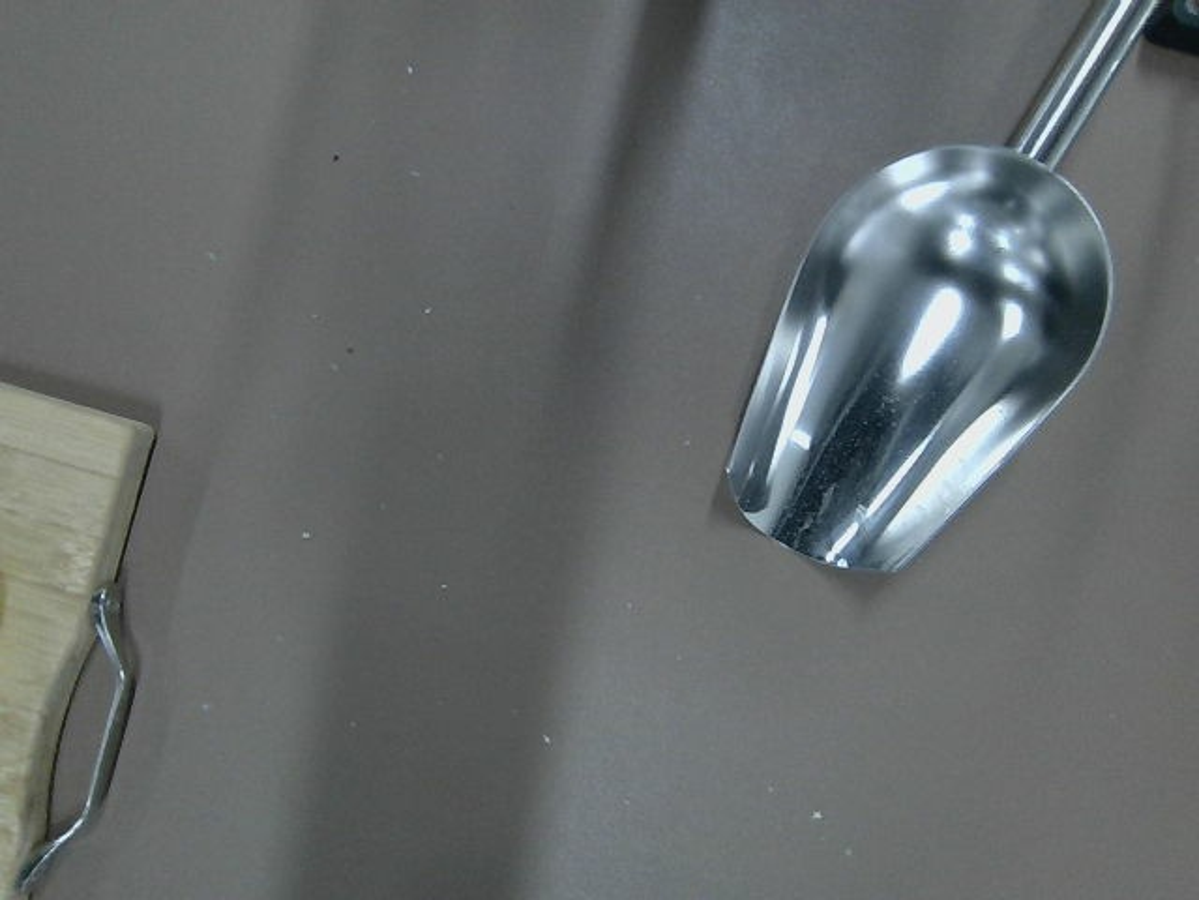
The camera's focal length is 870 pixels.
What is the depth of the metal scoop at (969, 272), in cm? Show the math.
True size ≈ 9.5 cm
Edges: (841, 198), (1097, 347)
Apparent size = √((1097 − 841)² + (347 − 198)²) = 296 px
Depth = focal length × true size / apparent size = 870 × 9.5 / 296 = 27.9 cm
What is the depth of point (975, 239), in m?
0.289
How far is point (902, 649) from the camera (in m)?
0.319
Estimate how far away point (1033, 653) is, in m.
0.317
